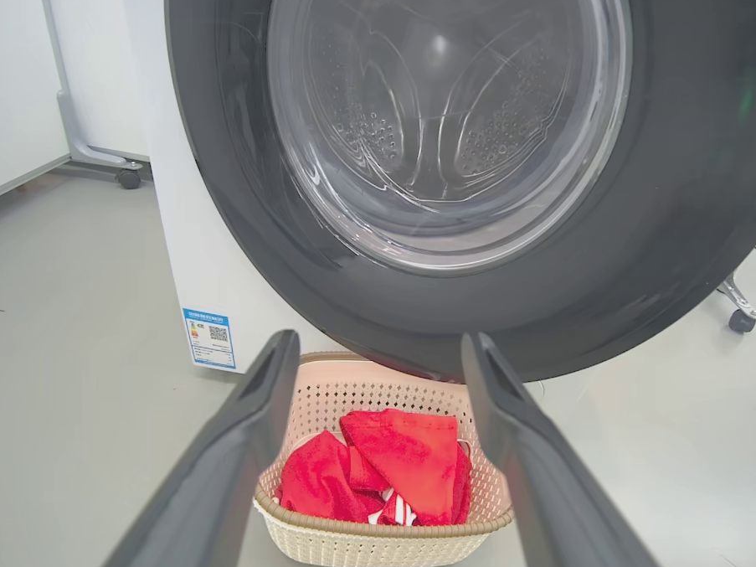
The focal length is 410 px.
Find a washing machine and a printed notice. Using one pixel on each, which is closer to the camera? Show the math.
Washing machine: at (493, 158), depth ≈ 41.6 cm
Printed notice: at (207, 326), depth ≈ 56.7 cm
Compare the depths: 41.6 < 56.7
Closer to the camera: washing machine
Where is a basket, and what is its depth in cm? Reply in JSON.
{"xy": [344, 384], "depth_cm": 50.5}
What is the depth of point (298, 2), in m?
0.353
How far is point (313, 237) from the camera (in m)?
0.442
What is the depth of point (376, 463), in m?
0.431
